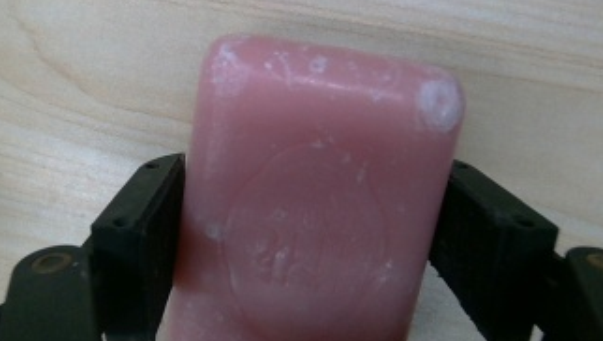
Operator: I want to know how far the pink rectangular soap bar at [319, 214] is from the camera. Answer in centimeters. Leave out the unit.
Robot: 7.5
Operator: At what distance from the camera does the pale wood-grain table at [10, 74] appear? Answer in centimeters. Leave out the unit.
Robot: 10.2
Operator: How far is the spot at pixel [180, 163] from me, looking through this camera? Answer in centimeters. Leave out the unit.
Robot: 9.1
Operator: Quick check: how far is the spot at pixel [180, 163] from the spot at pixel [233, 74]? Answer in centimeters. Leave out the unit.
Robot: 3.1
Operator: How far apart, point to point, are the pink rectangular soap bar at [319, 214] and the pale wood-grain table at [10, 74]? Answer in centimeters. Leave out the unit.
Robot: 9.2
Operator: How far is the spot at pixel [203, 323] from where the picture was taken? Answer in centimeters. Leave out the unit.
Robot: 8.0
